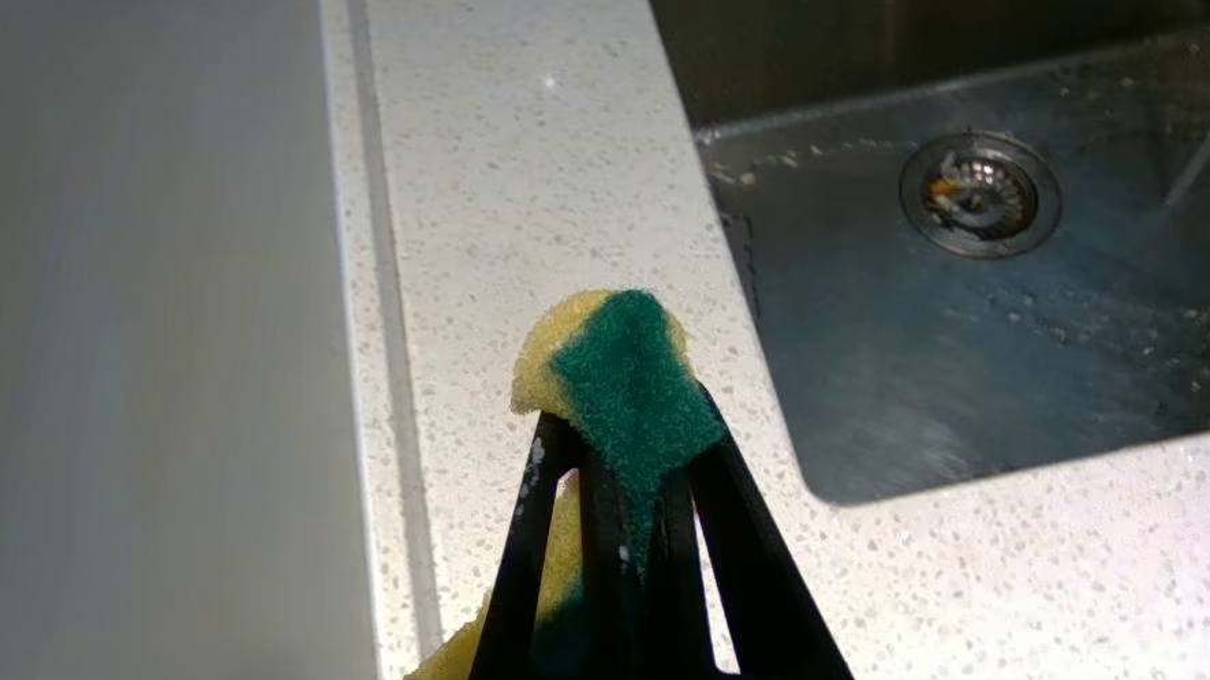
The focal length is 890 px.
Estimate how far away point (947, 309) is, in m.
0.612
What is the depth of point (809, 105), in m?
0.693
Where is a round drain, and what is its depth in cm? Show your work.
Position in the image: (979, 194)
Opposite edges: (900, 195), (1059, 195)
Apparent span = 1059 - 900 = 159 px
Physical span ≈ 11.3 cm
Depth = focal length * physical span / apparent span = 890 * 11.3 / 159 = 63.3 cm
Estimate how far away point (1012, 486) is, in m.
0.335
